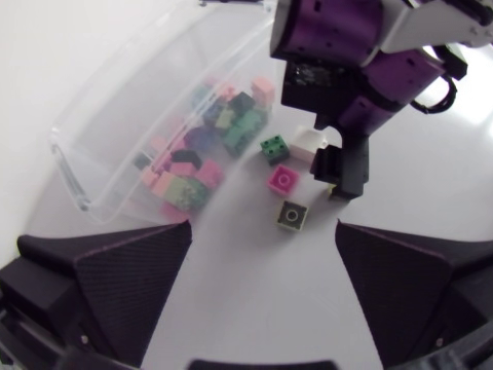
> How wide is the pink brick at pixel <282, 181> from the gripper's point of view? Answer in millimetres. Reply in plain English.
A gripper closing on the pink brick at pixel <282, 181> needs an opening of about 32 millimetres.
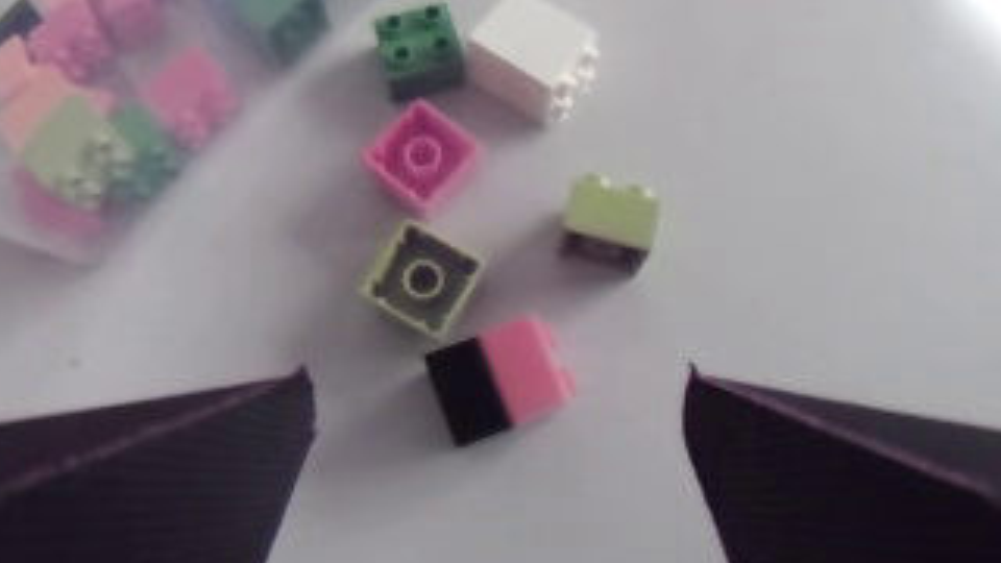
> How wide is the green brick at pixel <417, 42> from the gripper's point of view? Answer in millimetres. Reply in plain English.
A gripper closing on the green brick at pixel <417, 42> needs an opening of about 31 millimetres.
